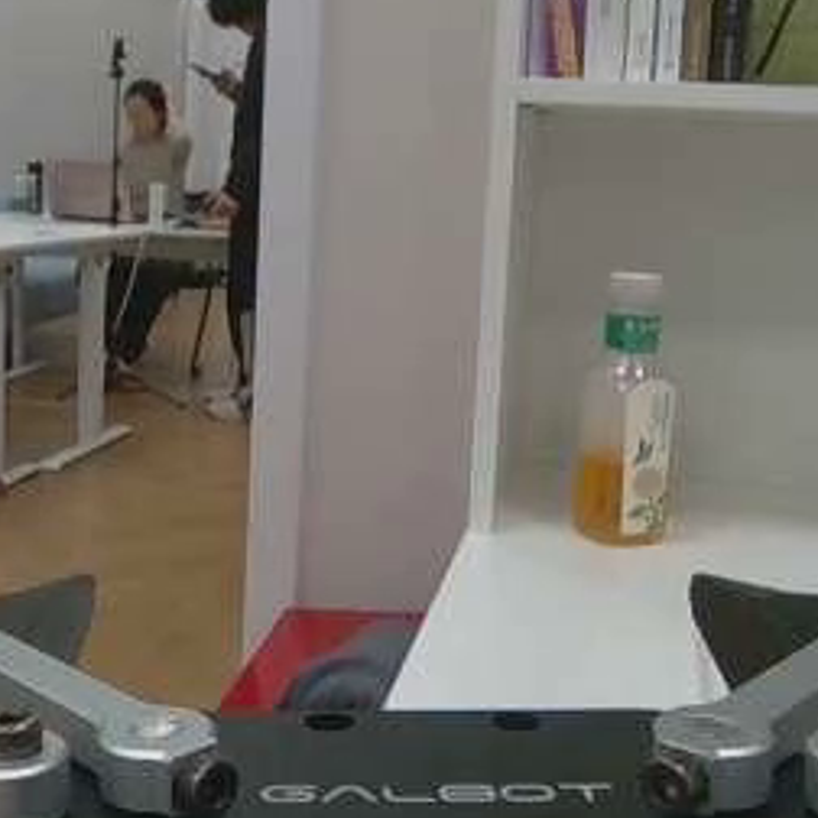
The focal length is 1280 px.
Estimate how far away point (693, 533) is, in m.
1.002
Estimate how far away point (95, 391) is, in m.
4.269
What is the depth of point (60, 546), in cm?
329.5
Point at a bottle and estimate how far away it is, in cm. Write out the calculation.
Position in the image: (624, 426)
Opposite edges: (618, 544), (631, 275)
Size in the image = √((631 - 618)² + (544 - 275)²) = 269 px
True size ≈ 20.2 cm
Distance = focal length · true size / size in the image = 1280 · 20.2 / 269 = 96.1 cm
